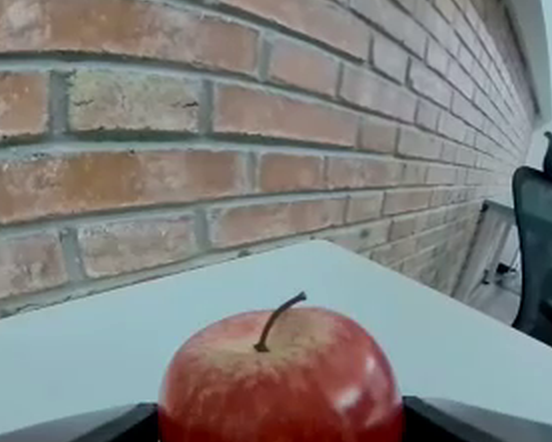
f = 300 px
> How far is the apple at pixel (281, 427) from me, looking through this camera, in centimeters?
6.6 centimeters.
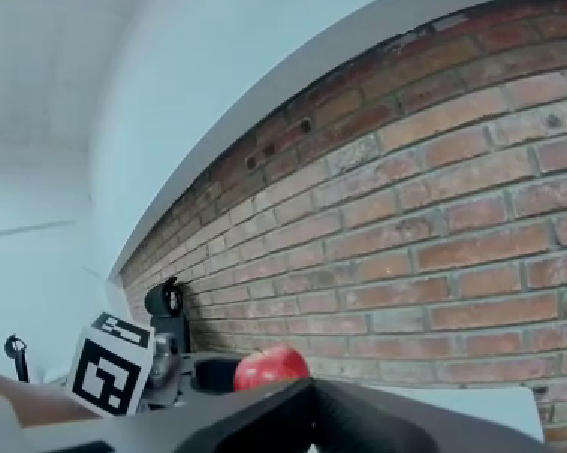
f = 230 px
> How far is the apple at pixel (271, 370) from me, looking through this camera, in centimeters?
18.9 centimeters.
